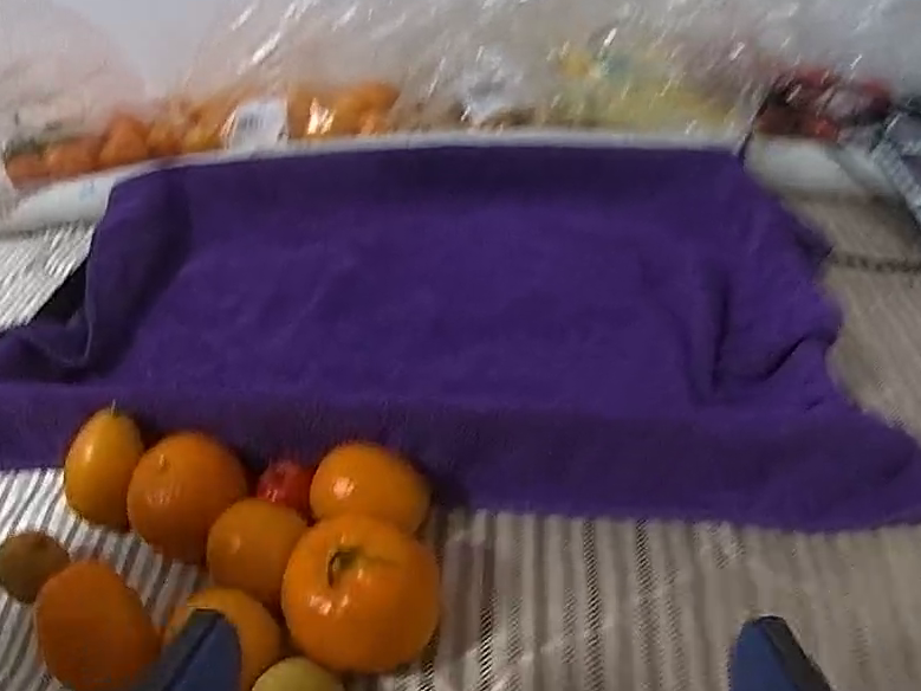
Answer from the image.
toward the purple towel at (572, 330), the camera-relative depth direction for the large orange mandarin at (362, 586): farther
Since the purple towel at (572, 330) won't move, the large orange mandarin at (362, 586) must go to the right in the image to meet it.
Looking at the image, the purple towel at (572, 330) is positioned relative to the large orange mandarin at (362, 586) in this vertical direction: up.
